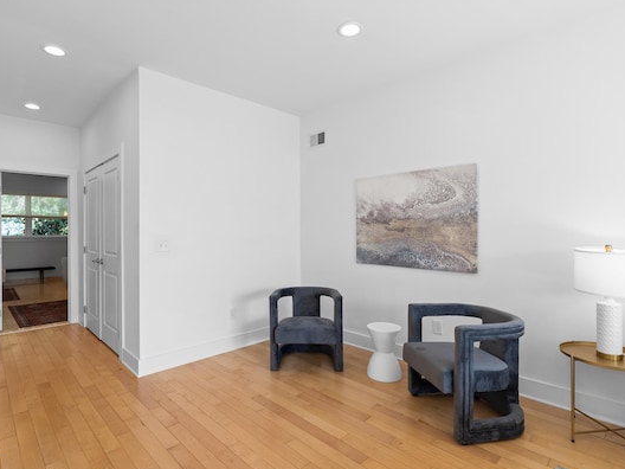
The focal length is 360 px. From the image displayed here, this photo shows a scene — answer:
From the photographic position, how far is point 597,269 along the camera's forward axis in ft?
7.23

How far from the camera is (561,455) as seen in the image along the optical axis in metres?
2.15

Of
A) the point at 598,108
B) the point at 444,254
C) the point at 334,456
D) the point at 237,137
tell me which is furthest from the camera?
the point at 237,137

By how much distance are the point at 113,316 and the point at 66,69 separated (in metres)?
2.41

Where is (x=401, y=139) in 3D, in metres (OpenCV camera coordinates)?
(0.86, -0.93, 3.52)

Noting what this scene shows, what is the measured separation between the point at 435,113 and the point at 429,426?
2.54 metres

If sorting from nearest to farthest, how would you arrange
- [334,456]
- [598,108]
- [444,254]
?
[334,456] → [598,108] → [444,254]

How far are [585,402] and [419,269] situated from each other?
1449 mm

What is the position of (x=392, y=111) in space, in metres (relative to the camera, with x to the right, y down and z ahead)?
(0.79, -1.22, 3.58)

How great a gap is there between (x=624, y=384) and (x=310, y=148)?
136 inches

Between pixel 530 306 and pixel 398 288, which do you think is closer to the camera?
pixel 530 306

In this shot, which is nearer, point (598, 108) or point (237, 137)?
point (598, 108)

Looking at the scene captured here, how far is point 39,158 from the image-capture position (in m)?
4.37

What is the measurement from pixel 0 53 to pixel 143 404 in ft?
9.97

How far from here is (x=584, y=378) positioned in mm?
2613

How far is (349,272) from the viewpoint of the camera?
3.99m

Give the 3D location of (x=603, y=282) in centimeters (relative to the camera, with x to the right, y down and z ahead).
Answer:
(168, 28, 218)

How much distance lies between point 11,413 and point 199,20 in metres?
3.05

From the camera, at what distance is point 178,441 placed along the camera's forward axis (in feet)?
7.12

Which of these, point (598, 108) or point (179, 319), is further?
point (179, 319)

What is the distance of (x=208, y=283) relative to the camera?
3600 mm

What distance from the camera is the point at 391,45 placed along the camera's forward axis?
112 inches

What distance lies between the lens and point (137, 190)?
3.07m
